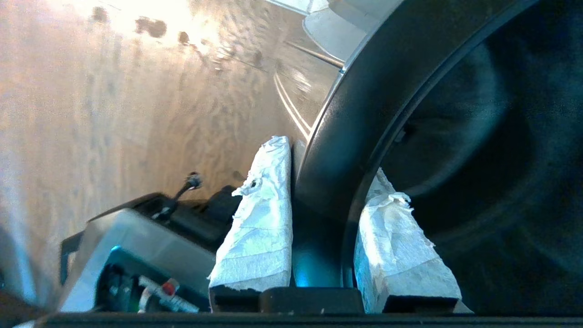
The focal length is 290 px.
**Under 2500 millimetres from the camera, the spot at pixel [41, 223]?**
yes

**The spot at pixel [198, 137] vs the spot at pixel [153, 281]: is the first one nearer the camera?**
no

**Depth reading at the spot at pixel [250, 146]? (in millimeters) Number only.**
699

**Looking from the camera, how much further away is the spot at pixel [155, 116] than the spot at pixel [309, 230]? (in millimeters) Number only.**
639

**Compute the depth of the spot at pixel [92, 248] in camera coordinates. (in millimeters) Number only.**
581

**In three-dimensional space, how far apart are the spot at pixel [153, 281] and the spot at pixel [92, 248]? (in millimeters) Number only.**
146

